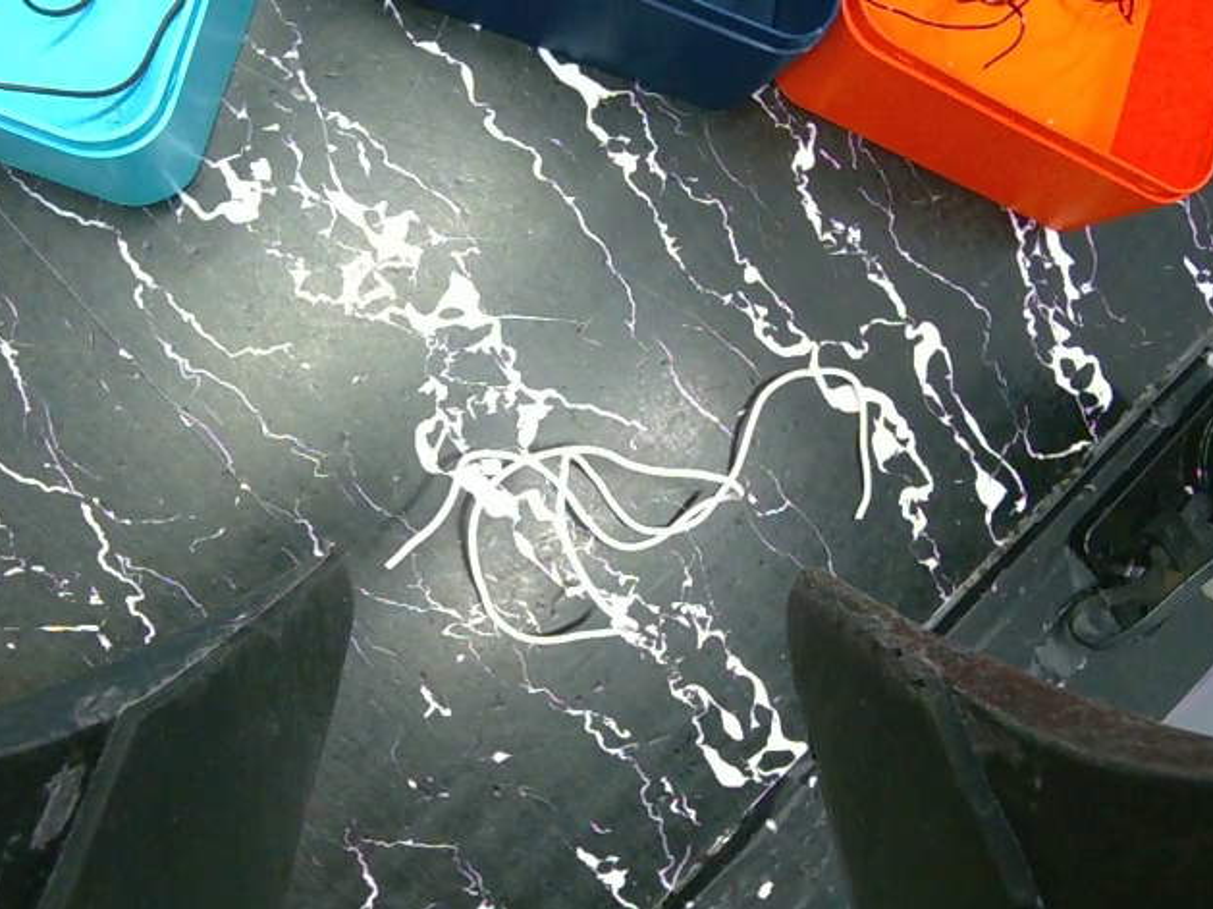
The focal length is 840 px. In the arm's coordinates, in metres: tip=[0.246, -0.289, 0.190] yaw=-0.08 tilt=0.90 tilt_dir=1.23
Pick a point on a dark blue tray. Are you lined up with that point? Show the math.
Dark blue tray: pixel (700, 49)
Where the gripper would land if it went straight down: (428, 509)
Error right in the image ≈ 0.092 m
Error up in the image ≈ 0.166 m
Image right, in the arm's axes = (cos(yaw), sin(yaw)) = (cos(-0.08), sin(-0.08)) = (0.997, -0.080)
Image up, in the arm's axes = (-sin(yaw), cos(yaw)) = (0.080, 0.997)
Move = error right × image right + error up × image up = 0.092 × (0.997, -0.080) + 0.166 × (0.080, 0.997) = (0.105, 0.158) m
Target = tip + move = (0.246, -0.289) + (0.105, 0.158) = (0.351, -0.131) m
Distance to move = √(0.105² + 0.158²) = 0.190 m
Lined up (within 0.02 m)? 0.190 ≥ 0.02, so no
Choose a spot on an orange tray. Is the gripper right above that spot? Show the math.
Orange tray: pixel (1098, 66)
Where the gripper would land if it went straight down: (428, 509)
Error right in the image ≈ 0.313 m
Error up in the image ≈ 0.204 m
Image right, in the arm's axes = (cos(yaw), sin(yaw)) = (cos(-0.08), sin(-0.08)) = (0.997, -0.080)
Image up, in the arm's axes = (-sin(yaw), cos(yaw)) = (0.080, 0.997)
Move = error right × image right + error up × image up = 0.313 × (0.997, -0.080) + 0.204 × (0.080, 0.997) = (0.328, 0.178) m
Target = tip + move = (0.246, -0.289) + (0.328, 0.178) = (0.574, -0.111) m
Distance to move = √(0.328² + 0.178²) = 0.373 m
Lined up (within 0.02 m)? 0.373 ≥ 0.02, so no
